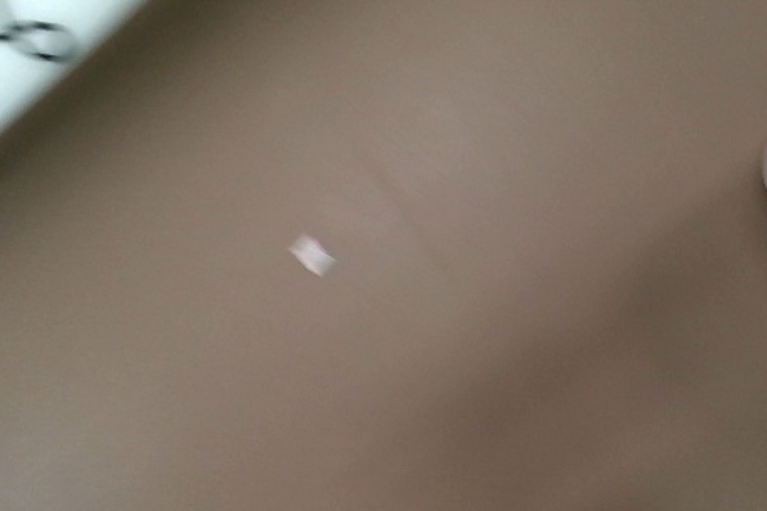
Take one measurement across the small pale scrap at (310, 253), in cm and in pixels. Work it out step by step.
Physical size ≈ 4.1 cm
Edge pixels: (296, 239), (327, 270)
Size in pixels = √((327 − 296)² + (270 − 239)²) = 44 px
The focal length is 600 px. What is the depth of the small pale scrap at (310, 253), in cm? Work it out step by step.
Depth = focal length × physical size / size in pixels = 600 × 4.1 / 44 = 55.9 cm
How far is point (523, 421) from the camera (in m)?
0.571
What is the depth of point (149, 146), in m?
0.550
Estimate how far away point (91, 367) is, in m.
0.595
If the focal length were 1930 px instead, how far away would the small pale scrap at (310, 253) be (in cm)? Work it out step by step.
Depth = focal length × physical size / size in pixels = 1930 × 4.1 / 44 = 179.8 cm
